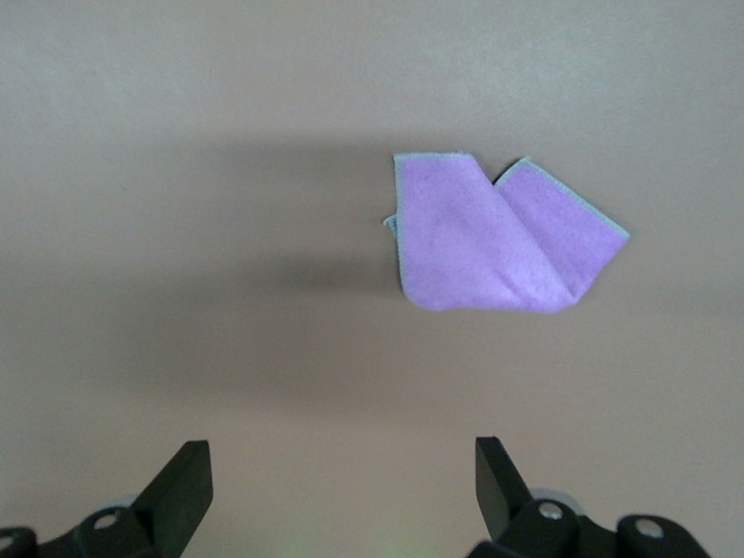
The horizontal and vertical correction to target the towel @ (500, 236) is 119 mm right and 72 mm up.
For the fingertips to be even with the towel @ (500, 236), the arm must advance 223 mm.
